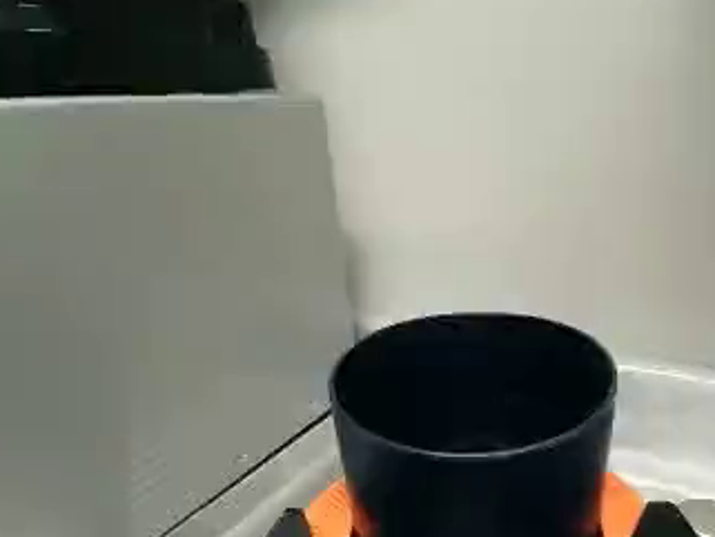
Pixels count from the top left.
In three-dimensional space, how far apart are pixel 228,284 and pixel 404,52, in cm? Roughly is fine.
27 cm
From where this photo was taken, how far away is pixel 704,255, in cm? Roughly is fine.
42 cm
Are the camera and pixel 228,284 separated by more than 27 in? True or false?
False
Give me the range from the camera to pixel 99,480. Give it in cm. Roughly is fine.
37 cm
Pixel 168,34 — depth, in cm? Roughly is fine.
44 cm
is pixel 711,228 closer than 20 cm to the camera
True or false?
False
